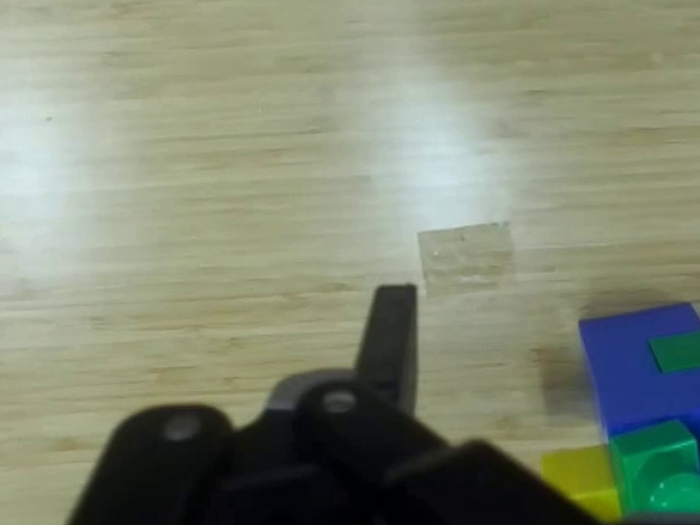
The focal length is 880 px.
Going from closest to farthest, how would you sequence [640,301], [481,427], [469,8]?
[469,8] < [640,301] < [481,427]

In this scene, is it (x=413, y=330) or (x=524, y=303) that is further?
(x=524, y=303)

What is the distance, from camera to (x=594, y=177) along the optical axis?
43.9cm

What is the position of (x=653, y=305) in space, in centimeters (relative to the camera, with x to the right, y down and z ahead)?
(16.3, 2.4, 45.5)

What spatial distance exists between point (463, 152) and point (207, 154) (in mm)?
131

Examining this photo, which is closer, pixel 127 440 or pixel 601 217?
pixel 127 440

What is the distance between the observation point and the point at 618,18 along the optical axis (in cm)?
41.2

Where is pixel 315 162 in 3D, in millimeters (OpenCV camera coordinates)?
(-17, -52, 460)

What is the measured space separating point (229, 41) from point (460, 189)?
5.37 inches

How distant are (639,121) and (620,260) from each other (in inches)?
2.94

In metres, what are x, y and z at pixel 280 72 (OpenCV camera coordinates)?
(-0.034, -0.096, 0.448)

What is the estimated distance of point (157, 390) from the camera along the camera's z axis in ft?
1.69

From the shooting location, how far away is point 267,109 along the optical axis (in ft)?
1.49

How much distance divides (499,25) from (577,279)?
0.14 metres

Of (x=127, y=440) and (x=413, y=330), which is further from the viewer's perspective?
(x=413, y=330)

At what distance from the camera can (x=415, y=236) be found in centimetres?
46.4

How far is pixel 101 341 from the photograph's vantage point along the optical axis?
511mm

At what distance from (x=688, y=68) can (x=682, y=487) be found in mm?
212

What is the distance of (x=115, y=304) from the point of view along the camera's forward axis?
0.50 metres

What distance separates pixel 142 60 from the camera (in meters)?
0.46

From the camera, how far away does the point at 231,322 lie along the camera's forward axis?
49.6 centimetres

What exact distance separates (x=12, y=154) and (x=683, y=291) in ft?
1.17

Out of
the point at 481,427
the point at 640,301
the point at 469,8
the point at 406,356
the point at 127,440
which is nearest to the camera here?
the point at 127,440
